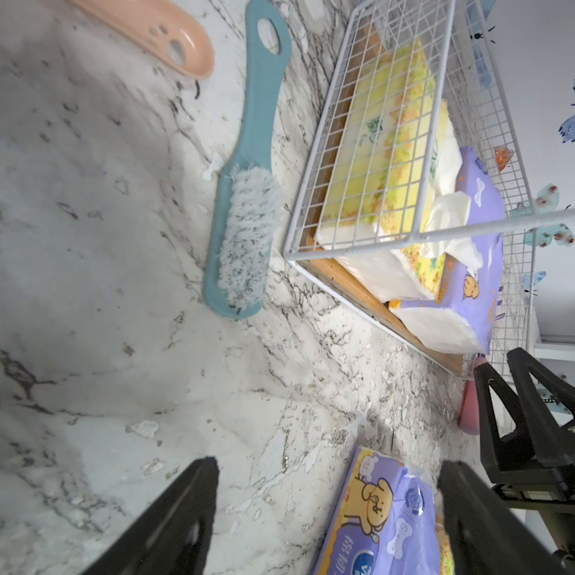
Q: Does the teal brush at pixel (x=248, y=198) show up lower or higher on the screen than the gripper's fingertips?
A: higher
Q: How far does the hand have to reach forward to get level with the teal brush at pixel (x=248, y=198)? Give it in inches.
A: 3.7 inches
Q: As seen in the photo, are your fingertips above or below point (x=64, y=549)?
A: above
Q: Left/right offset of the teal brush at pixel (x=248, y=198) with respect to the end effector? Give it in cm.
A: left by 3.7 centimetres
